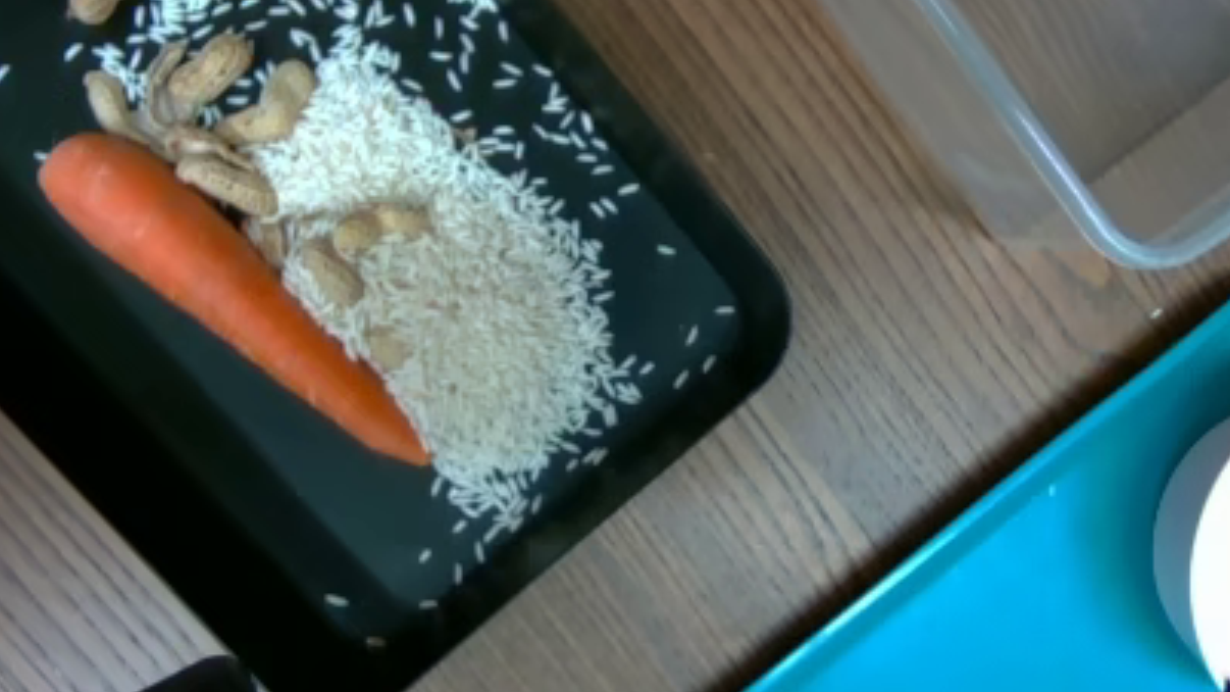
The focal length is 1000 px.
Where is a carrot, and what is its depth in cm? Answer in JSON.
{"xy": [142, 218], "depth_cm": 27.9}
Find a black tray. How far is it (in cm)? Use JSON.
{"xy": [163, 424], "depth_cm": 30.6}
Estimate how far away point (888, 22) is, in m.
0.291
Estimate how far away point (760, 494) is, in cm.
32.9
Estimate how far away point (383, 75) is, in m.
0.305
